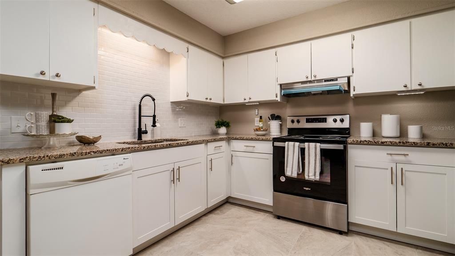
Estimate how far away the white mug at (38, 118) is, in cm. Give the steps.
Endpoints: (25, 117), (49, 117)
Physical span ≈ 18.0 cm
Span in the image = 49 - 25 = 24 px
Focal length ≈ 220 px
Distance from the camera = focal length · physical span / span in the image = 220 · 18.0 / 24 = 165.0 cm
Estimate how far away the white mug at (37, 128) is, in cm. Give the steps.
Endpoints: (25, 129), (49, 128)
Physical span ≈ 17.6 cm
Span in the image = √((49 - 25)² + (129 - 128)²) = 24 px
Distance from the camera = focal length · physical span / span in the image = 220 · 17.6 / 24 = 161.3 cm
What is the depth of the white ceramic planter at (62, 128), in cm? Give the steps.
Endpoints: (54, 128), (71, 128)
Physical span ≈ 13.0 cm
Span in the image = 71 - 54 = 17 px
Distance from the camera = focal length · physical span / span in the image = 220 · 13.0 / 17 = 168.2 cm
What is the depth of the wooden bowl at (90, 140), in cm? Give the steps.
Endpoints: (75, 137), (102, 137)
Physical span ≈ 22.8 cm
Span in the image = 102 - 75 = 27 px
Distance from the camera = focal length · physical span / span in the image = 220 · 22.8 / 27 = 185.8 cm
